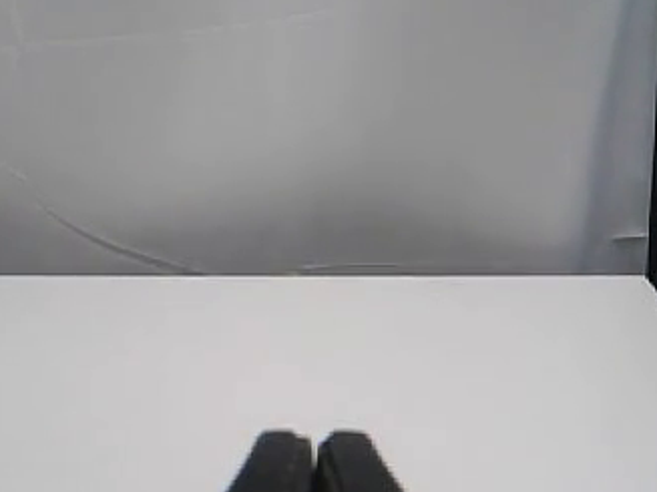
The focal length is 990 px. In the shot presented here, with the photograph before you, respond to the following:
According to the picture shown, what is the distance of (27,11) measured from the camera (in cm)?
75.3

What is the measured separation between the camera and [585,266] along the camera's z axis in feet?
2.656

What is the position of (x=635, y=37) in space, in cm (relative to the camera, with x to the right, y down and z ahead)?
(22.4, -15.2, 74.1)

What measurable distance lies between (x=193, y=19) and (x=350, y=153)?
0.156m

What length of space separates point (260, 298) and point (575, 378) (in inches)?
8.87

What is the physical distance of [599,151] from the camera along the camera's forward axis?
0.773 m

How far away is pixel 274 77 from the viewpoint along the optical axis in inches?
29.88

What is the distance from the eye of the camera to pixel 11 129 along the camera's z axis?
78.7cm

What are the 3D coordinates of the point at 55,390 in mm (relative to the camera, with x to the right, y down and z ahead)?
(-160, 85, 575)

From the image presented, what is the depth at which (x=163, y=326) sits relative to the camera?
2.155 ft

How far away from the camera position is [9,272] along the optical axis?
82.5 centimetres

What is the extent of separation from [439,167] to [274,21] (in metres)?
0.169

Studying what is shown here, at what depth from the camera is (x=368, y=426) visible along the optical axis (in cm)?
54.5

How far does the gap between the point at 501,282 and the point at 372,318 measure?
117mm

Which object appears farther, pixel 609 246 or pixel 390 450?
pixel 609 246

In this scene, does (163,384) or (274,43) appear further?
(274,43)

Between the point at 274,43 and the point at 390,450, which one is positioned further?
the point at 274,43

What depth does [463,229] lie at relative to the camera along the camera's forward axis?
0.794 meters

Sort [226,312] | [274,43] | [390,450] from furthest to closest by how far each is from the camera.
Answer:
[274,43], [226,312], [390,450]

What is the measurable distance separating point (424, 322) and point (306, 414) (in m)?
0.146

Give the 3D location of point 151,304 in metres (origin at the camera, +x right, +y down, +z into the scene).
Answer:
(-0.124, 0.041, 0.690)

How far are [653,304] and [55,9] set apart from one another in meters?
0.490

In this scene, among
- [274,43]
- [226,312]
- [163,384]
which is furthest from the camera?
[274,43]
